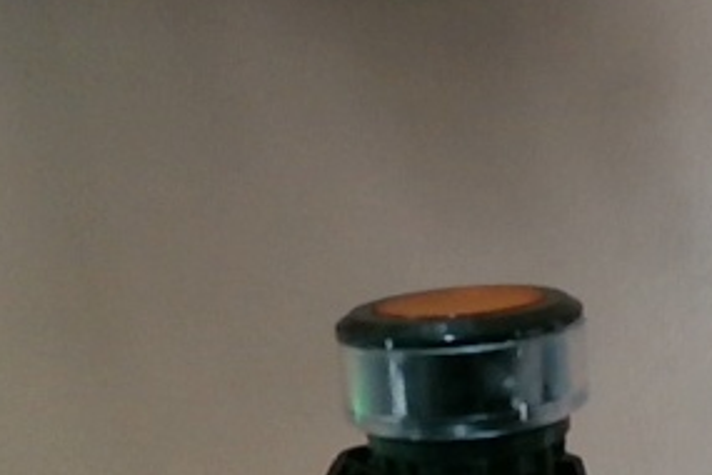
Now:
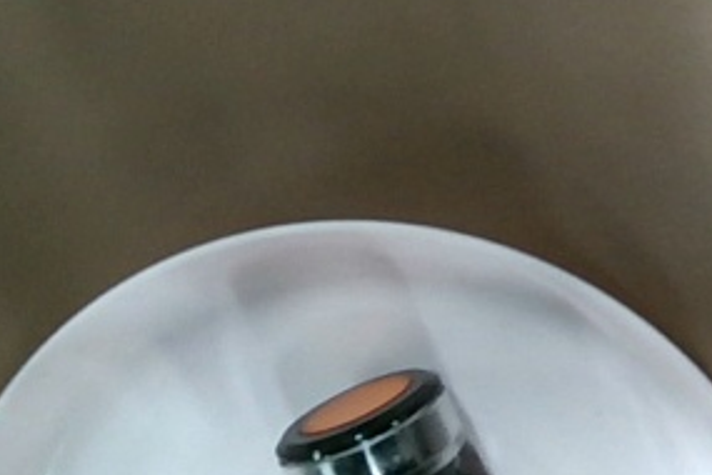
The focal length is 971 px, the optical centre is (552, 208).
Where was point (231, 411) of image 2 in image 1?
out of view
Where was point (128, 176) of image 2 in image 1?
out of view
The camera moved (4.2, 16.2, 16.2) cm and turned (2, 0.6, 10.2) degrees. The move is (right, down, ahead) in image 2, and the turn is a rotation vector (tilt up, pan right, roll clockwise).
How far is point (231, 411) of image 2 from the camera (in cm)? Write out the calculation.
In image 1: out of view, so can't triangulate
Depth ≈ 20.8 cm
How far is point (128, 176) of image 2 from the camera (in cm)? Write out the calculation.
In image 1: out of view, so can't triangulate
Depth ≈ 20.7 cm
